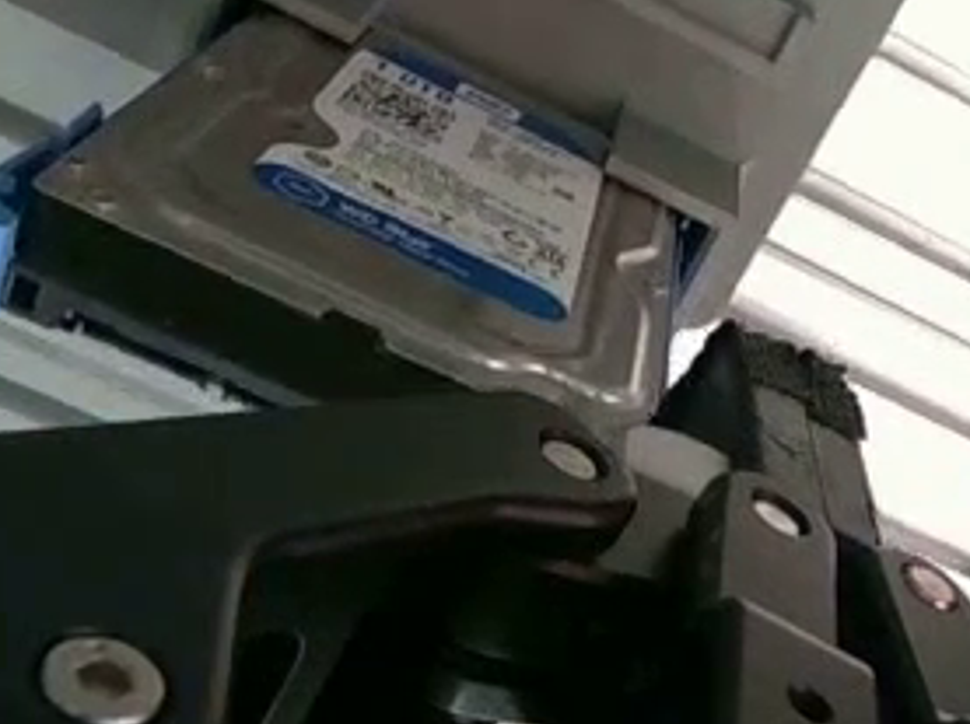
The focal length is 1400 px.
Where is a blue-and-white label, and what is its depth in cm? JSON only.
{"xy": [442, 169], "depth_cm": 27.3}
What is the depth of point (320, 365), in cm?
21.4
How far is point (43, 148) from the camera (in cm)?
21.5
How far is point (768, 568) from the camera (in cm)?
11.3
